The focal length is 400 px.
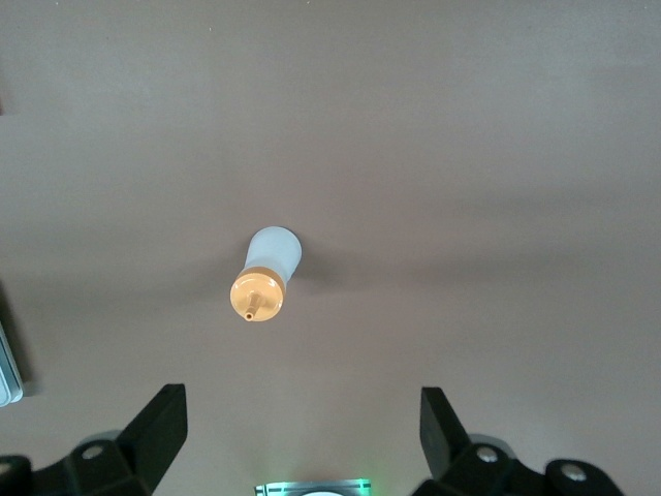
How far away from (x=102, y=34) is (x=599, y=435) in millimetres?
922

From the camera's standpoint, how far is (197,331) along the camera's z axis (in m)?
0.585

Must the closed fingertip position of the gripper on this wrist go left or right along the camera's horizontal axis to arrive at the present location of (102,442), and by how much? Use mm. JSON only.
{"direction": "left", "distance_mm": 54}

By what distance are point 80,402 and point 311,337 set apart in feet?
1.250

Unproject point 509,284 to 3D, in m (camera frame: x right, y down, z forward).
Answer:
(0.252, 0.050, 0.568)

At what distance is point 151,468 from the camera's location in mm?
122

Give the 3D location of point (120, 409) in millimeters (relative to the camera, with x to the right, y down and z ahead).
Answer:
(-335, 252, 623)

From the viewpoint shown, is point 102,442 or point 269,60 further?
point 269,60

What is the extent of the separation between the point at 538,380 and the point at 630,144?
1.188ft

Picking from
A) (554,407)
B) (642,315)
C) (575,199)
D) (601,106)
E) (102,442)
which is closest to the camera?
(102,442)

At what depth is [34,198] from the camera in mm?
525

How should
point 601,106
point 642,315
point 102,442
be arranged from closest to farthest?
1. point 102,442
2. point 601,106
3. point 642,315

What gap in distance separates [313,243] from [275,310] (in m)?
0.162

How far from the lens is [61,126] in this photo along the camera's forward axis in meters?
0.498

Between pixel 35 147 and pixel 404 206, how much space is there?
0.481 meters

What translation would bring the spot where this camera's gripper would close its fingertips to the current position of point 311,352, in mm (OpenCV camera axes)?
(-21, 94, 433)

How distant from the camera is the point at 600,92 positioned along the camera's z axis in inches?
19.39

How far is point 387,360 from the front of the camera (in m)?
0.603

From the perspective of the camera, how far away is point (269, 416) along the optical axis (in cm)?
63.1

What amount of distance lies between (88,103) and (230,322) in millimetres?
339

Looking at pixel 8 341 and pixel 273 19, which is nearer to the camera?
pixel 273 19

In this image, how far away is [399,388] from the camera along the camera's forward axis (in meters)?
0.618

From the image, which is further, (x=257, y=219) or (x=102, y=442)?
(x=257, y=219)

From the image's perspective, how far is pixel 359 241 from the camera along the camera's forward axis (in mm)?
546

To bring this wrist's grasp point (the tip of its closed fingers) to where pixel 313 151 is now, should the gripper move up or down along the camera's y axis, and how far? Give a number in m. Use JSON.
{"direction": "up", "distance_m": 0.185}

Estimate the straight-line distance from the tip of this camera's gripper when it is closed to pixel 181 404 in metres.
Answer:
0.048

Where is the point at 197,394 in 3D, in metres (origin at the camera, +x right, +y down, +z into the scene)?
(-0.210, 0.224, 0.617)
